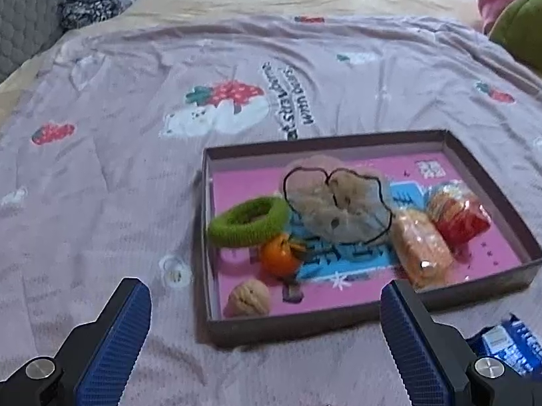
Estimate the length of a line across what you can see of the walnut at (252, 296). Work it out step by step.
Physical size ≈ 3.2 cm
Edge pixels: (228, 298), (270, 296)
Size in pixels = sqrt((270 - 228)^2 + (298 - 296)^2) = 42 px
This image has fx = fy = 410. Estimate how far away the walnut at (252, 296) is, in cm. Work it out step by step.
Depth = focal length * physical size / size in pixels = 410 * 3.2 / 42 = 31.2 cm
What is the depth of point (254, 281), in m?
0.311
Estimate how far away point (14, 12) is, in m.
0.856
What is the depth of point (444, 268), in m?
0.315
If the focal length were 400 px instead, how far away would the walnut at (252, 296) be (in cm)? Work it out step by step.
Depth = focal length * physical size / size in pixels = 400 * 3.2 / 42 = 30.5 cm
